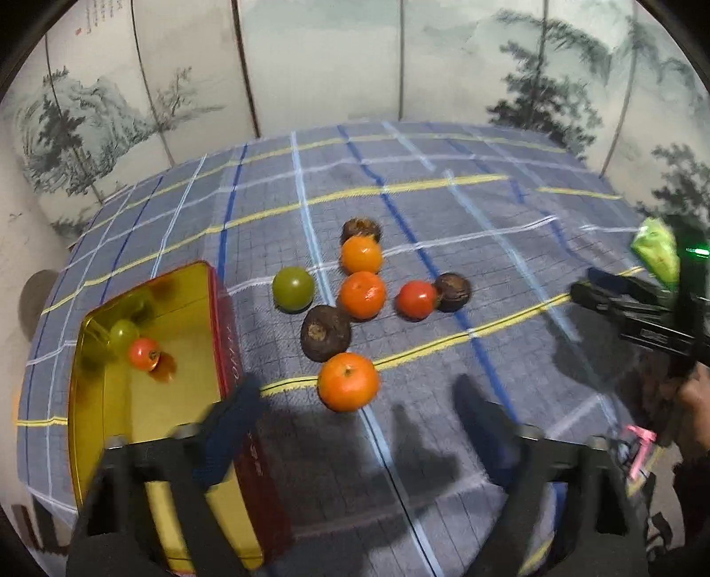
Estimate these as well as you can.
Which way along the image's horizontal axis does the green fruit at (294, 287) need to go to meet the red tomato at (415, 301)? Choose left or right.
1) left
2) right
=> 2) right
Is the red tomato at (415, 301) too wide to fit in a gripper that opens to 7 centimetres?
1) No
2) Yes
=> 1) No
To reach the big round orange at (349, 381), which vertical direction in the picture must the green fruit at (294, 287) travel?
1) down
2) up
=> 1) down
From what you can see, is the green fruit at (294, 287) narrow enough to fit between fingers opened to 2 centimetres?
1) No
2) Yes
=> 1) No
